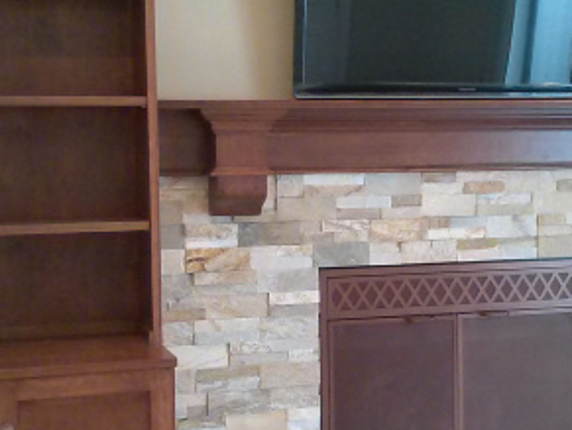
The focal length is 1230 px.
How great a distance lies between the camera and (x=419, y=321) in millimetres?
3783

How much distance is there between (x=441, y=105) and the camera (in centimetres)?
361

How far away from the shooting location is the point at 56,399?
3066mm

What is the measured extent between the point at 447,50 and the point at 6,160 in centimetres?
131

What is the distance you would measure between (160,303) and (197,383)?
1.23 ft

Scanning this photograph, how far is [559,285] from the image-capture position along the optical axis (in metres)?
3.89

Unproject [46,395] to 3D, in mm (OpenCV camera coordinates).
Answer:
(-586, 444, 3056)

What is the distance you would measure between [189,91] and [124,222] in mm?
508

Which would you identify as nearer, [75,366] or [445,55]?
[75,366]

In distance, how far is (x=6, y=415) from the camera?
9.94 feet

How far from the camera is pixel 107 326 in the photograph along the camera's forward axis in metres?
3.55

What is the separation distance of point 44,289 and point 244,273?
571 millimetres

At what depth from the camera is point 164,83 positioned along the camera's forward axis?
11.7 ft

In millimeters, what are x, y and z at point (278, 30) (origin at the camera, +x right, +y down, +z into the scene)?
(-22, -545, 3654)

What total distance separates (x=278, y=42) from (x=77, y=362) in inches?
45.4

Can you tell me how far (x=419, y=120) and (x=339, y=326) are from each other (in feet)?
2.20

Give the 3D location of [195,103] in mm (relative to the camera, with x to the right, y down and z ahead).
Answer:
(-244, -304, 3369)

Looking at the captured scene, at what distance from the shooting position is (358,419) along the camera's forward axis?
3764mm

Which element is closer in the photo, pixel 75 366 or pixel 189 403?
pixel 75 366

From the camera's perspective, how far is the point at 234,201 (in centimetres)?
351
